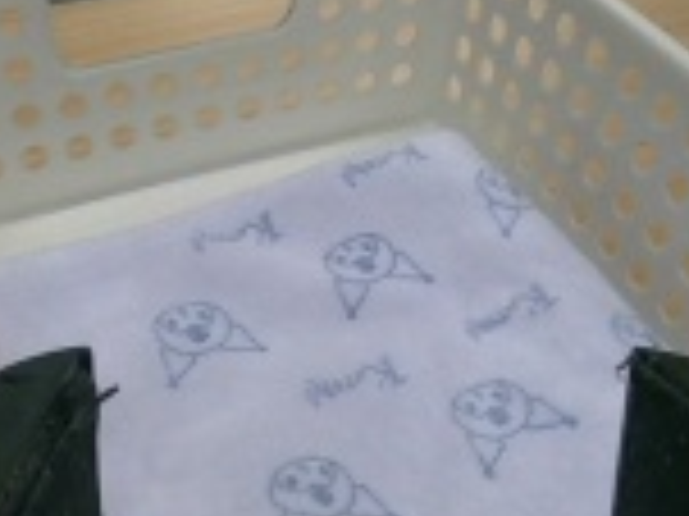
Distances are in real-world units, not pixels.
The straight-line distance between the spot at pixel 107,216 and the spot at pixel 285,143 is 0.071m.
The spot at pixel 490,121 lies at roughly 0.348m from the camera.
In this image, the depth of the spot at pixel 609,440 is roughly 0.242m.
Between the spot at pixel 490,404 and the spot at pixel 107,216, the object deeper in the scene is the spot at pixel 107,216.
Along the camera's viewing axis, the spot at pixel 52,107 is 0.310m out.
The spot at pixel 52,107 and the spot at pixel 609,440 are 0.193m apart.
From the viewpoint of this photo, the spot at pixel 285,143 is 0.360m away.
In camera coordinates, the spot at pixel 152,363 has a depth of 0.243m.
